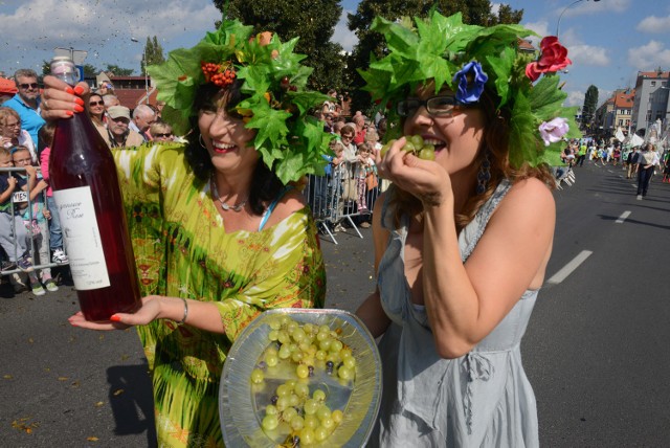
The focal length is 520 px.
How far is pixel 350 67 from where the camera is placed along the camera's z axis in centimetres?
2439

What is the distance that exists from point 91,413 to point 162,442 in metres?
1.77

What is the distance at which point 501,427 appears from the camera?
1625 millimetres

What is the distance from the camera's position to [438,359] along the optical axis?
5.16 ft

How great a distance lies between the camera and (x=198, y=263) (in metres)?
1.87

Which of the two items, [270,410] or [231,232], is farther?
[231,232]

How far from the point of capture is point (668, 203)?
1706 cm

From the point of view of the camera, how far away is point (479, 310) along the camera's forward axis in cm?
129

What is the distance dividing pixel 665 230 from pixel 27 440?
1246cm

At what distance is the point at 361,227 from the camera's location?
10062 mm

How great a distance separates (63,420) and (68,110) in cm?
262

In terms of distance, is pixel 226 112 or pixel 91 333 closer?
pixel 226 112

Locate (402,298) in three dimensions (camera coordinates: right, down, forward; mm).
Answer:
(204, 226, 1558)

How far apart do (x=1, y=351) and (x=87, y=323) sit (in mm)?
3415

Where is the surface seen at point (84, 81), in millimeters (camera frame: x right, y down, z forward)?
(-767, -437, 1581)

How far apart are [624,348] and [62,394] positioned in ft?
15.7

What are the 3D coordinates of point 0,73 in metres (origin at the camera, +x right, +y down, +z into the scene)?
(-5.42, -2.43, 8.37)

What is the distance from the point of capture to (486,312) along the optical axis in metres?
1.29

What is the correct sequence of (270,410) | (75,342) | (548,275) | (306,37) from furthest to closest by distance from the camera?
(306,37), (548,275), (75,342), (270,410)

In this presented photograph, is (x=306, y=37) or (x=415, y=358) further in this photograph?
(x=306, y=37)

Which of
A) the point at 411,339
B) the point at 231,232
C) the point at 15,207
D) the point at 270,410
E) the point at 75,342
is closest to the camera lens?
the point at 270,410

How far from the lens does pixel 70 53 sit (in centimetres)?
158

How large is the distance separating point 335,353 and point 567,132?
958 mm
